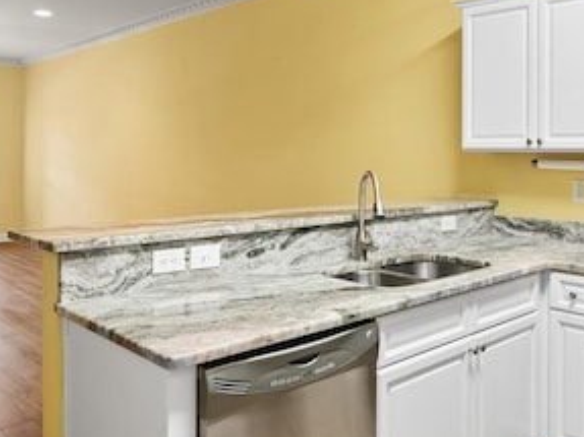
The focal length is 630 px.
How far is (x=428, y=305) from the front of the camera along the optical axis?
7.04 feet

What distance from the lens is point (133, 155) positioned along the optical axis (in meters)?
6.70

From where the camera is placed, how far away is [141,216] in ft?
22.0

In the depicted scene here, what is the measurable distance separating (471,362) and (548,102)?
1327mm

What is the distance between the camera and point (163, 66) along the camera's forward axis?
240 inches

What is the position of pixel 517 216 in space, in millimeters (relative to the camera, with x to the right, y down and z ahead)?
(1239, -20, 3439)

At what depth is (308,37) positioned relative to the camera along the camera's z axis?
15.0ft

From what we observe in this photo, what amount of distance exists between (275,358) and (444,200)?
2.14m

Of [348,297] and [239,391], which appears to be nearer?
[239,391]

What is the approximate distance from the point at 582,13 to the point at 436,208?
1127 mm

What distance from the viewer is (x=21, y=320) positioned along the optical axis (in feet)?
16.8

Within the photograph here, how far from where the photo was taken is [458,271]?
9.04 feet

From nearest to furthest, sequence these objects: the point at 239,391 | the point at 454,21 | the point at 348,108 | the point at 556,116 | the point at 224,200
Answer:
the point at 239,391
the point at 556,116
the point at 454,21
the point at 348,108
the point at 224,200

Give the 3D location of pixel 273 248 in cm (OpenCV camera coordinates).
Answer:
(-7, 11, 247)

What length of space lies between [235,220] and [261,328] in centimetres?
82

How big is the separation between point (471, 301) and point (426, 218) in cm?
84

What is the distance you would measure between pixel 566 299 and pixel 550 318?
0.35ft

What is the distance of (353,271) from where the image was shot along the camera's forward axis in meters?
2.55

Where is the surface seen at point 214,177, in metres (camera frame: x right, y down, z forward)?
(-0.68, -0.38, 5.58)

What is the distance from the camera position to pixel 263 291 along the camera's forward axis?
2.11 meters

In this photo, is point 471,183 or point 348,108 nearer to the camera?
point 471,183

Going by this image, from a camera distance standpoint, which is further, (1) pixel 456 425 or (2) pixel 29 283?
(2) pixel 29 283

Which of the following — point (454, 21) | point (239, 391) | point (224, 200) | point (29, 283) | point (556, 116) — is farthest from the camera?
point (29, 283)
